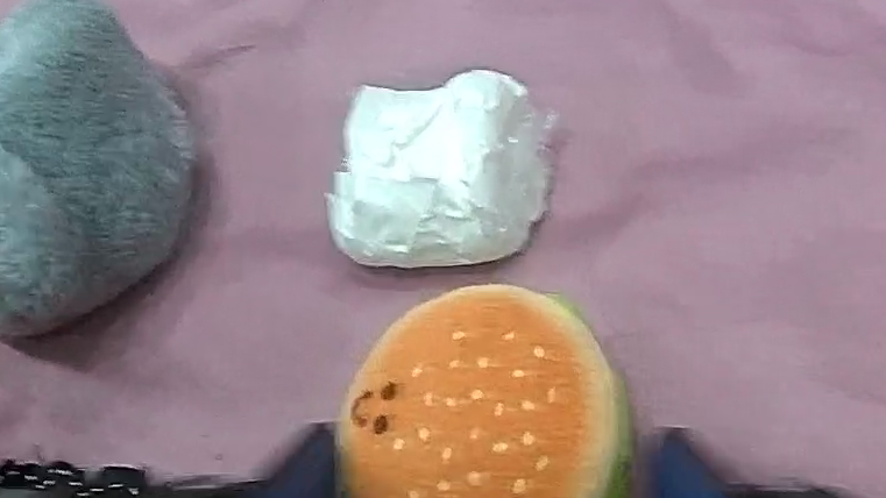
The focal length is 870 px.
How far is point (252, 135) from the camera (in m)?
0.225
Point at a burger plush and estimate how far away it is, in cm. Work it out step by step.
Location: (487, 431)
Endpoints: (340, 461), (630, 461)
Size in the image = 630 - 340 = 290 px
Actual size ≈ 4.4 cm
Depth = focal length · actual size / size in the image = 870 · 4.4 / 290 = 13.2 cm
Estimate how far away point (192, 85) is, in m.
0.239
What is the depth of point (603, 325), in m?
0.176
